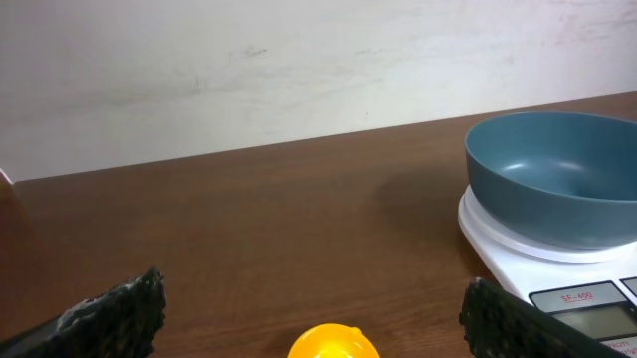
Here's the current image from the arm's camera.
(1) How far forward until the jaws are level with the scale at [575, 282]?
Solution: 12.2 cm or so.
(2) In the end effector frame, what up/down move lines me up with the yellow scoop?
Solution: Roughly 13.3 cm down.
(3) how far from the bowl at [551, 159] are the gripper tips right now
Solution: Roughly 36.4 cm.
